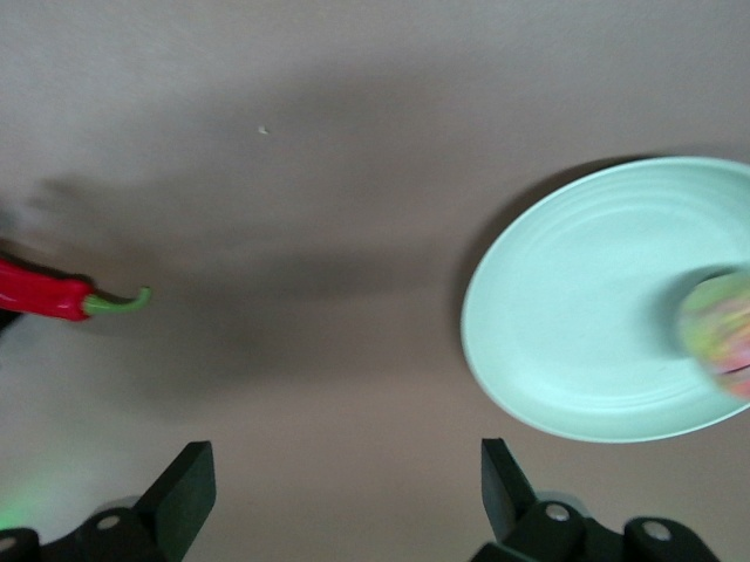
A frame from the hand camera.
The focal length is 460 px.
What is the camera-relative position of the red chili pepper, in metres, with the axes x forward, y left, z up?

(0.347, 0.271, -0.007)

